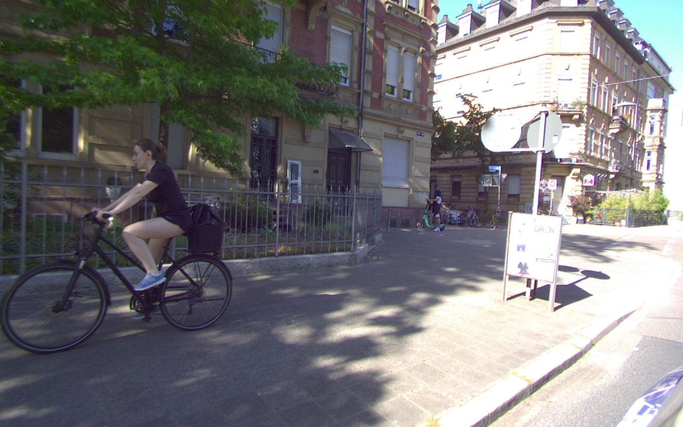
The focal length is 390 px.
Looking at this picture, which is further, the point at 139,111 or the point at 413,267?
the point at 139,111

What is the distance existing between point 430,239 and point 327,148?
481 centimetres

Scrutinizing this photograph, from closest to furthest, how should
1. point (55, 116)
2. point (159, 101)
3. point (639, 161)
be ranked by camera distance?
point (159, 101) → point (55, 116) → point (639, 161)

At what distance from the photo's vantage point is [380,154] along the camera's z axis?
15.5 metres

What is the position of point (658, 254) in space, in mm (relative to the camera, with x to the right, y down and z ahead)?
(9892, 1229, 12400)

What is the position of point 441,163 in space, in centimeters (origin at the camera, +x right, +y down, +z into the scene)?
(967, -465, 3785)

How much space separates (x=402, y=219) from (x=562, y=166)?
20.4 m

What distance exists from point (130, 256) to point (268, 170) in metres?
9.73

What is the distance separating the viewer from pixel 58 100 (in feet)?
17.9

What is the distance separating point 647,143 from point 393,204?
1593 inches

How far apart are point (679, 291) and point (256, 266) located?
783 centimetres

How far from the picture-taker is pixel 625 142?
3697cm

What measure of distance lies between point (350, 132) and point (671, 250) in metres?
12.2

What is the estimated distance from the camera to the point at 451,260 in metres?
8.58

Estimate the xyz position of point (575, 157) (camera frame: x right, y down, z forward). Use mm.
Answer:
(17451, -4003, 29488)

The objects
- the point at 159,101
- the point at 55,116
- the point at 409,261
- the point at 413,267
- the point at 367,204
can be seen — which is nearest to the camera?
the point at 159,101

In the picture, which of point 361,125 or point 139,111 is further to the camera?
point 361,125

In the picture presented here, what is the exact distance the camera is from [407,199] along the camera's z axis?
16.7m

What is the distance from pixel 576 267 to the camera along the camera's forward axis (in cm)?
871

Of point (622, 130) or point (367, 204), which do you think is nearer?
point (367, 204)

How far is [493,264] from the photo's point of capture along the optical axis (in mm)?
8365

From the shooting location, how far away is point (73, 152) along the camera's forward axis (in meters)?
9.52

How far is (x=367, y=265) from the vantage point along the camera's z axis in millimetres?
7271
